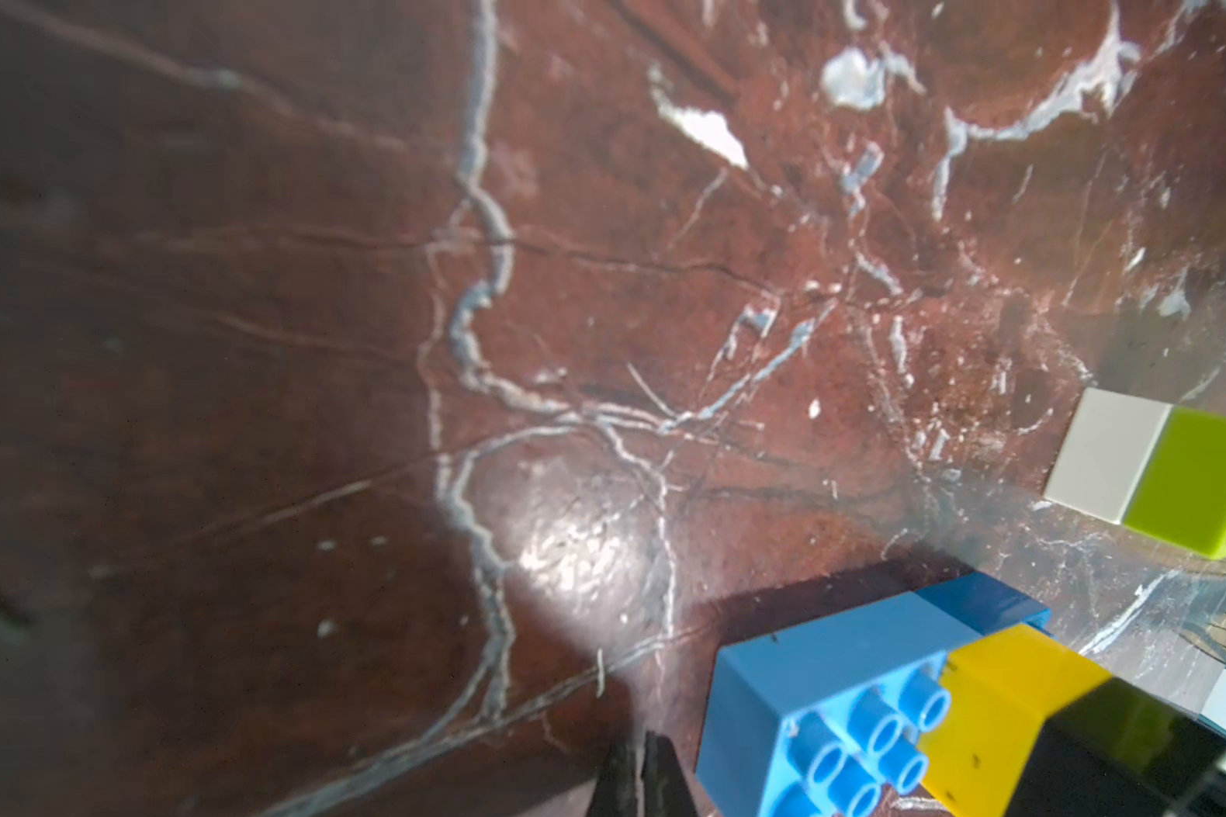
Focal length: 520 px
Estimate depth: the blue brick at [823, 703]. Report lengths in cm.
9.3 cm
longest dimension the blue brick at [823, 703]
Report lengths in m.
0.070 m
